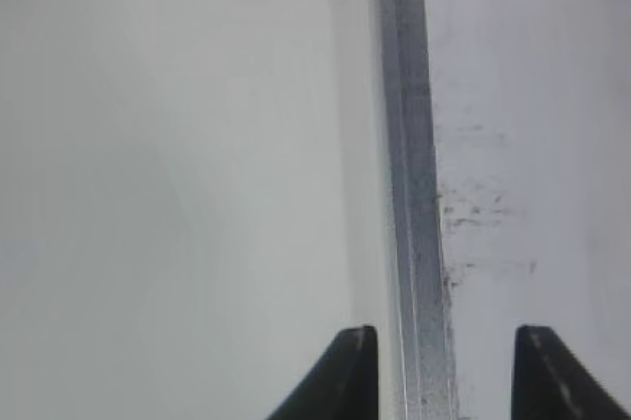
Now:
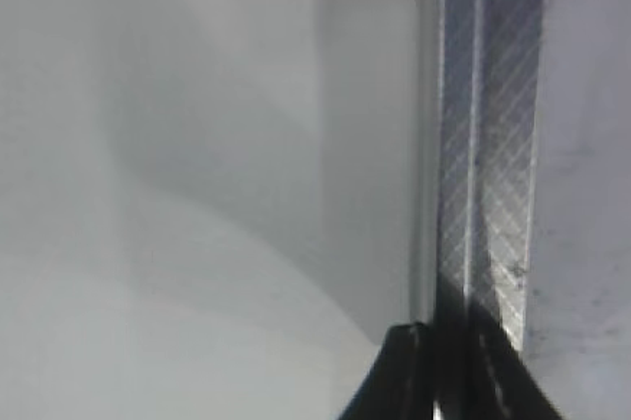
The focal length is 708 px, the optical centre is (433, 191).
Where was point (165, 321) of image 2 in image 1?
[261, 134]
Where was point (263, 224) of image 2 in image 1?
[306, 84]
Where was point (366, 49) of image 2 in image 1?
[348, 2]
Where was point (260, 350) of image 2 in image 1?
[305, 151]
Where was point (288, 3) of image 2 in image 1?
out of view
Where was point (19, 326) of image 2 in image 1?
[195, 136]
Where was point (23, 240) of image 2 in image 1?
[201, 92]
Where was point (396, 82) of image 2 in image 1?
[362, 15]
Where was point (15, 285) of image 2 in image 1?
[195, 114]
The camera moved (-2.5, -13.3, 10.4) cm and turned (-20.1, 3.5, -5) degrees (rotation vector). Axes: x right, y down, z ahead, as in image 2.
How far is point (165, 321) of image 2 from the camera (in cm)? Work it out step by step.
Same point in image 1: (261, 134)
Lens distortion: small
Without the rotation = (261, 134) rotated by (20.1, -3.5, 5) degrees = (212, -158)
Disparity in y = -158 − 321 = -479 px
Pixels from centre = -158 − 191 = -349 px
Depth = (focal length × move down − pixels from centre × move ahead) ÷ disparity = (708 × (-13.3) − (-349) × 10.4) ÷ (-479) = (-9416.4 − (-3629.6)) ÷ (-479) = -5786.8 ÷ (-479) = 12.1 cm
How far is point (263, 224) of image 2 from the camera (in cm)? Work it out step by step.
Same point in image 1: (306, 84)
Lens distortion: small
Without the rotation = (306, 84) rotated by (20.1, -3.5, 5) degrees = (264, -215)
Disparity in y = -215 − 224 = -439 px
Pixels from centre = -215 − 191 = -406 px
Depth = (focal length × move down − pixels from centre × move ahead) ÷ disparity = (708 × (-13.3) − (-406) × 10.4) ÷ (-439) = (-9416.4 − (-4222.4)) ÷ (-439) = -5194 ÷ (-439) = 11.8 cm
